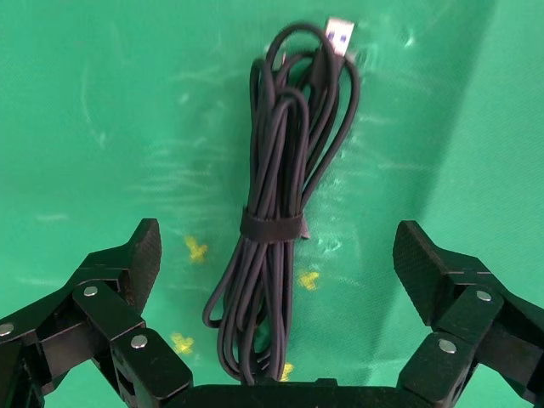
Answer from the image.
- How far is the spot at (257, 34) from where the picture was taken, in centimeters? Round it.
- about 18 cm
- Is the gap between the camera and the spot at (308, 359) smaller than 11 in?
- yes
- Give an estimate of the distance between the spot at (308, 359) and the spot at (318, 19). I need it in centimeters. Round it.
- about 18 cm
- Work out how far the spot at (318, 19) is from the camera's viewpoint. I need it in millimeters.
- about 177 mm
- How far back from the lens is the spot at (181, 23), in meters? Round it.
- about 0.18 m
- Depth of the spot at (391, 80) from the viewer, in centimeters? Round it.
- about 18 cm
